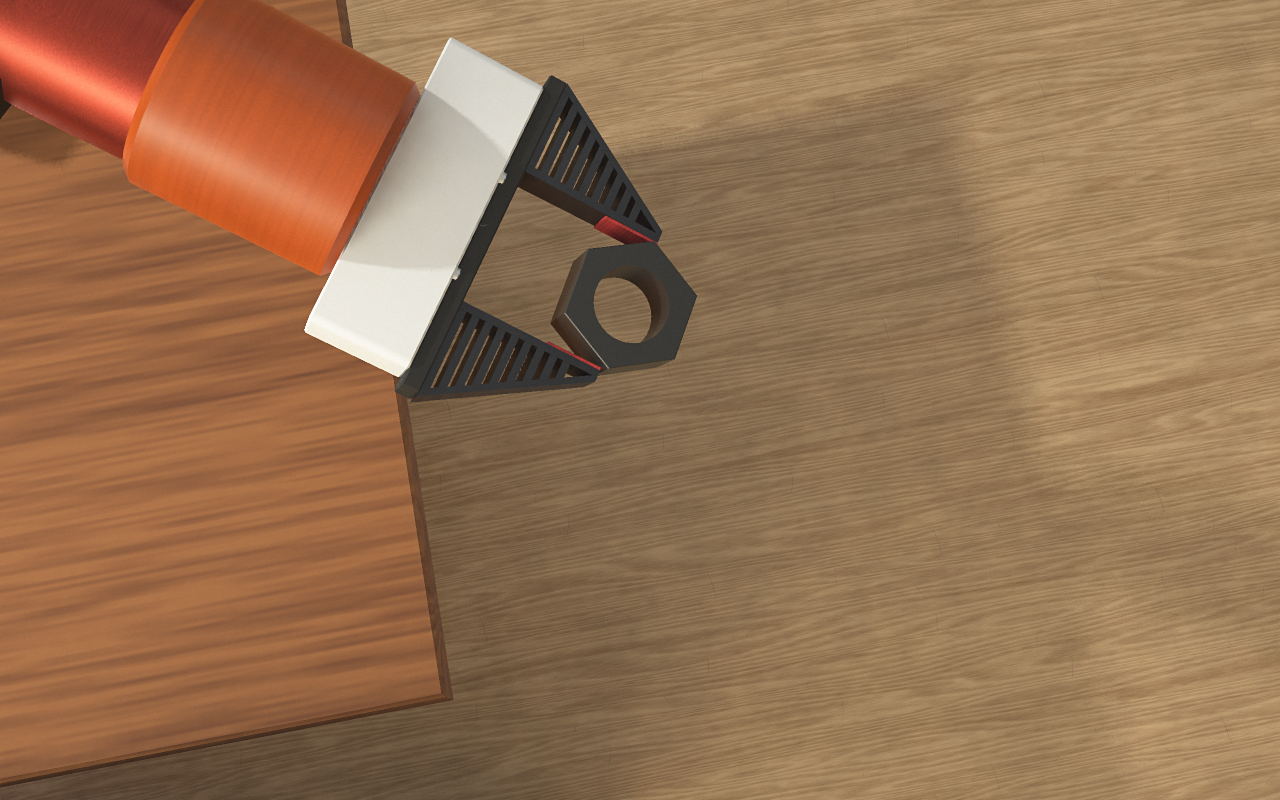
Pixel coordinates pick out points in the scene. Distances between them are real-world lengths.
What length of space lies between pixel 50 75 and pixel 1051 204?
4.042 feet

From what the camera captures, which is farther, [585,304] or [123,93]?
[585,304]

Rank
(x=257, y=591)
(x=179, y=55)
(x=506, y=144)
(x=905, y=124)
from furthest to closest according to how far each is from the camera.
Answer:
(x=905, y=124)
(x=257, y=591)
(x=506, y=144)
(x=179, y=55)

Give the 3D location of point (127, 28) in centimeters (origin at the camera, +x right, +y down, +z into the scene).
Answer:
(-14.4, -10.4, 40.3)

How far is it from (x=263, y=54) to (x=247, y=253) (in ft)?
1.175

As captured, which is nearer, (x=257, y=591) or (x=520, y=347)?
(x=520, y=347)

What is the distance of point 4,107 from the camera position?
42.0 centimetres

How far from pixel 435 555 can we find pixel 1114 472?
66.8 centimetres

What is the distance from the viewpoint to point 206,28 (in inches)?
15.94

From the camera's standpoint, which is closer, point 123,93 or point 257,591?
point 123,93

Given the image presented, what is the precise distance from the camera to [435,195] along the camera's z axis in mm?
437

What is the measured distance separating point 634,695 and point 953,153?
0.645 metres

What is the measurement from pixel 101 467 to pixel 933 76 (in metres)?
1.053

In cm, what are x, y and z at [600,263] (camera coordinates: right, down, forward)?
(-1.2, -4.3, 45.3)

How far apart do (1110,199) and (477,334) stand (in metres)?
1.179

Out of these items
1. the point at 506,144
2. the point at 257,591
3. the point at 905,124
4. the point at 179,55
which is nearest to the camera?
the point at 179,55

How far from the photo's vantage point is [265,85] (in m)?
0.407

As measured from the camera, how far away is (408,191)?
17.13 inches

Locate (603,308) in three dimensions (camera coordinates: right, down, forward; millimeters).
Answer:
(-37, -93, 1454)

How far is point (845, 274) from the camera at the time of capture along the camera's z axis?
4.797ft

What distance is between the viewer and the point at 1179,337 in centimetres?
144.3

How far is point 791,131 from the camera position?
150.3cm

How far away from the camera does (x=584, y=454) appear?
4.644 feet
